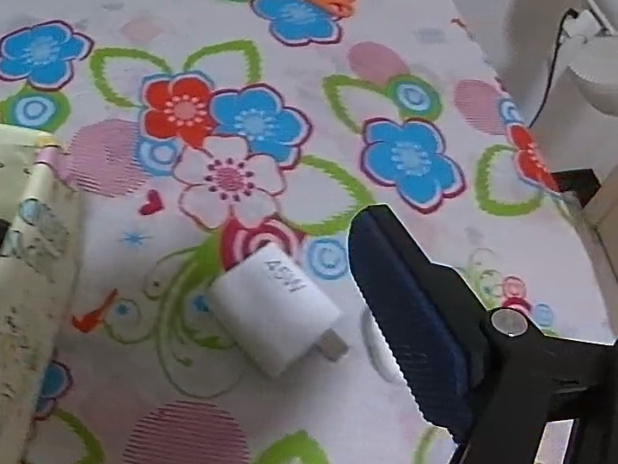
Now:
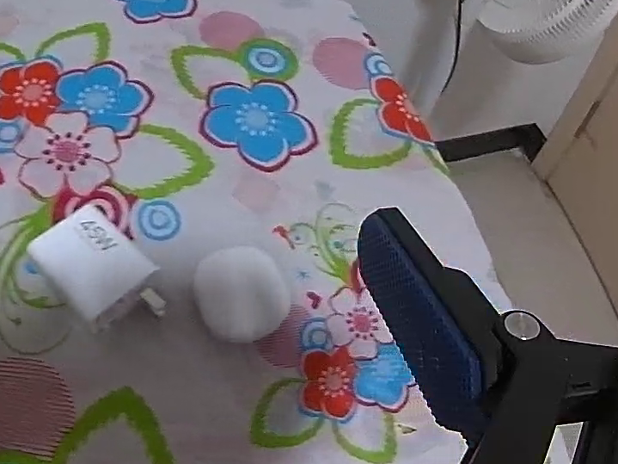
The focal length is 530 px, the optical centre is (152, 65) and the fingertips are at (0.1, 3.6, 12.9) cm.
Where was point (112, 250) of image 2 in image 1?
[300, 292]
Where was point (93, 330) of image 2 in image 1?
[272, 374]
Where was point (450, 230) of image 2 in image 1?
[573, 280]
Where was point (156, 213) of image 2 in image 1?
[326, 251]
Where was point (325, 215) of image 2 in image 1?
[475, 260]
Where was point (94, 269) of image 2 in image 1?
[284, 312]
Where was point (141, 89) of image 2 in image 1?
[299, 118]
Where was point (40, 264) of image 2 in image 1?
[221, 303]
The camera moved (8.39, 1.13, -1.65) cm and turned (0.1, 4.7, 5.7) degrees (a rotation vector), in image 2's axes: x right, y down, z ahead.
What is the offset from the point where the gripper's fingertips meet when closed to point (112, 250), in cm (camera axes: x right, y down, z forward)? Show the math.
In image 1: (300, 292)
Lens distortion: too large to triangulate
Depth ≈ 25.8 cm
Right of the camera ≈ -2.0 cm
Down from the camera ≈ 9.4 cm
Offset = (right, down, depth) - fingertips = (-2.0, 9.4, 25.8) - (0.1, 3.6, 12.9) = (-2.1, 5.8, 12.9) cm
Between the fingers? no
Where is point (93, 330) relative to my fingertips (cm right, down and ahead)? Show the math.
In image 1: (272, 374)
Lens distortion: too large to triangulate
Depth ≈ 24.1 cm
Right of the camera ≈ -3.0 cm
Down from the camera ≈ 13.3 cm
Offset = (right, down, depth) - fingertips = (-3.0, 13.3, 24.1) - (0.1, 3.6, 12.9) = (-3.1, 9.7, 11.2) cm
Between the fingers? no
